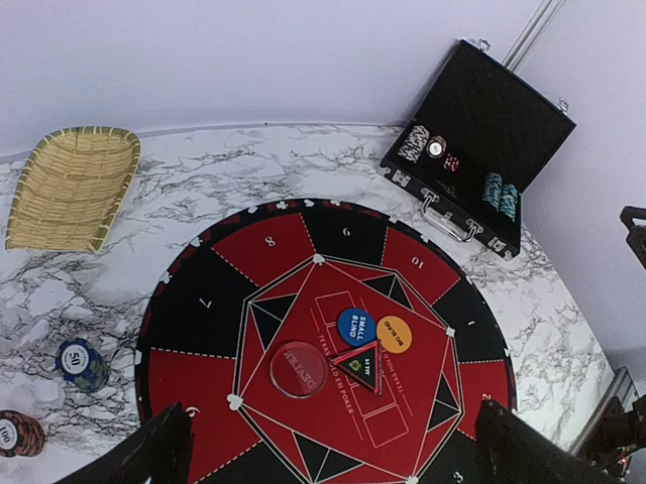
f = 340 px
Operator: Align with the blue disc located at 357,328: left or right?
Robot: Right, judging by the image.
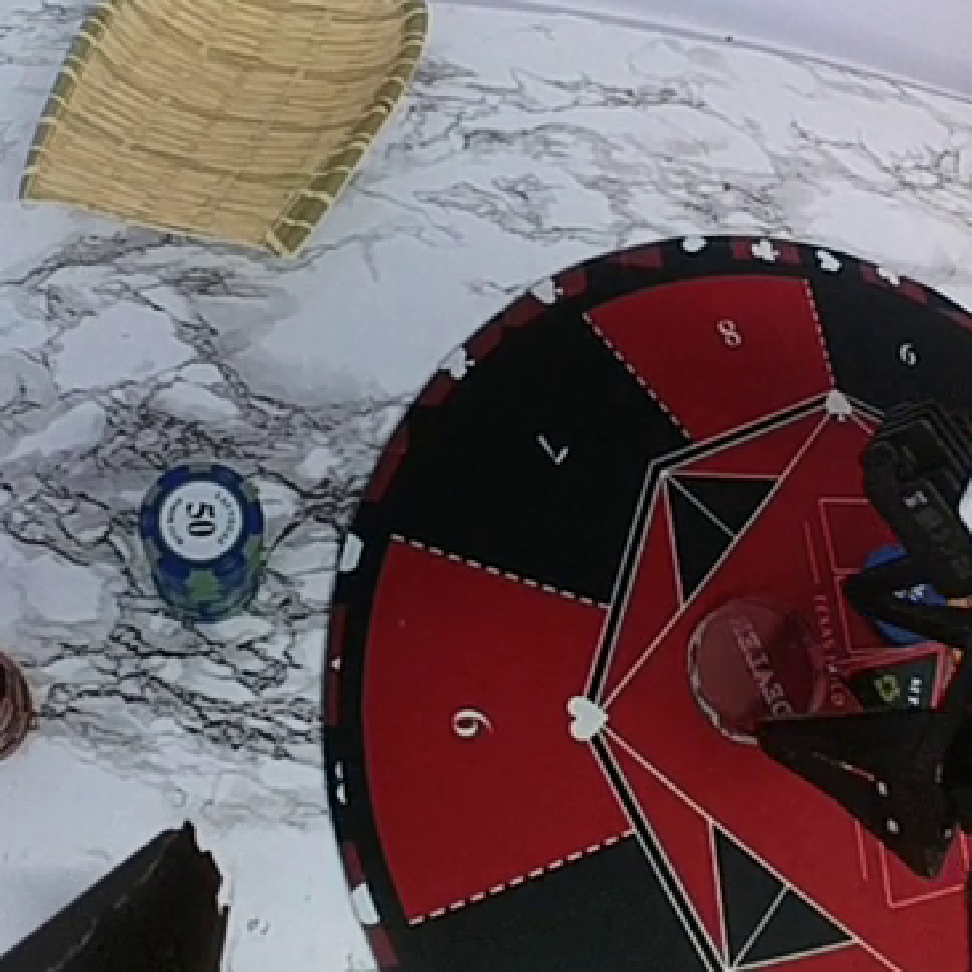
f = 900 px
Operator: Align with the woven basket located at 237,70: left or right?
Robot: Left, judging by the image.
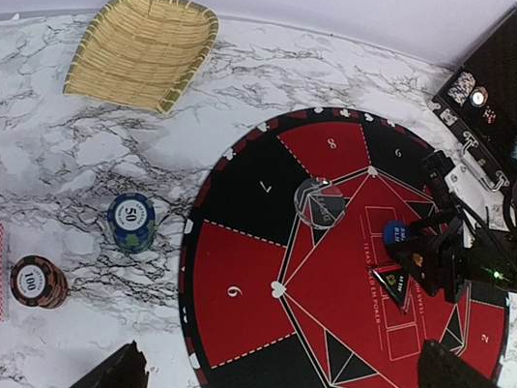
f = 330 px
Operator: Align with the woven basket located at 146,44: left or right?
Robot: Left, judging by the image.
